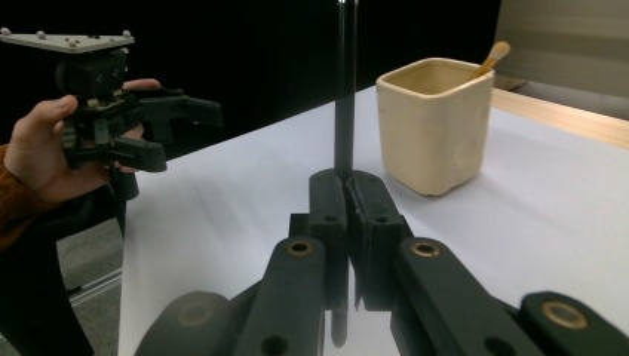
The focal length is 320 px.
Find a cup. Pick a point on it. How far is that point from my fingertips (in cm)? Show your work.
Where the fingertips would meet: pixel (339, 196), depth ≈ 11.2 cm
Cup: pixel (433, 103), depth ≈ 26.0 cm
Ahead = object depth - fingertip depth = 26.0 - 11.2 = 14.8 cm
Right of the fingertips ≈ 8.8 cm
Down from the fingertips ≈ -6.7 cm
Straight-line distance = √(ahead² + right² + down²) = √(14.8² + 8.8² + (-6.7)²) = 18.5 cm
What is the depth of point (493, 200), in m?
0.302
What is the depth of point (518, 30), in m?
1.388
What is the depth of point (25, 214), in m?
0.301
